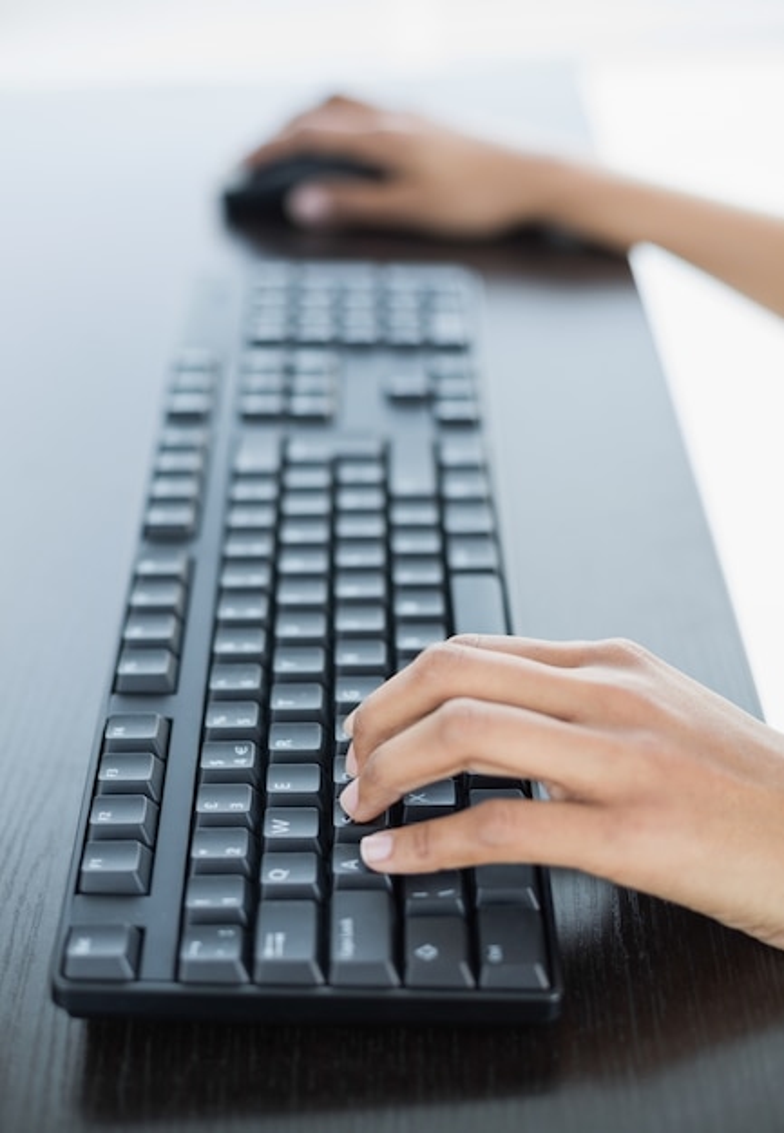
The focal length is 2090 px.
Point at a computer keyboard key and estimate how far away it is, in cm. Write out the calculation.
Pixel: (288, 943)
Edge pixels: (286, 902), (288, 983)
Size in pixels = √((288 − 286)² + (983 − 902)²) = 81 px
Real size ≈ 2.5 cm
Depth = focal length × real size / size in pixels = 2090 × 2.5 / 81 = 64.5 cm
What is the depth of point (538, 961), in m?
0.62
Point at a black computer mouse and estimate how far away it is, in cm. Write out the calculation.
Pixel: (283, 180)
Edge pixels: (223, 201), (379, 169)
Size in pixels = √((379 − 223)² + (201 − 169)²) = 159 px
Real size ≈ 8.0 cm
Depth = focal length × real size / size in pixels = 2090 × 8.0 / 159 = 105.2 cm
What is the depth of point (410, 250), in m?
1.03
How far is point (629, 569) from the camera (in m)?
0.79
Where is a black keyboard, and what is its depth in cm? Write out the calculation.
Pixel: (277, 666)
Edge pixels: (267, 1014), (337, 265)
Size in pixels = √((337 − 267)² + (1014 − 265)²) = 752 px
Real size ≈ 26.3 cm
Depth = focal length × real size / size in pixels = 2090 × 26.3 / 752 = 73.1 cm
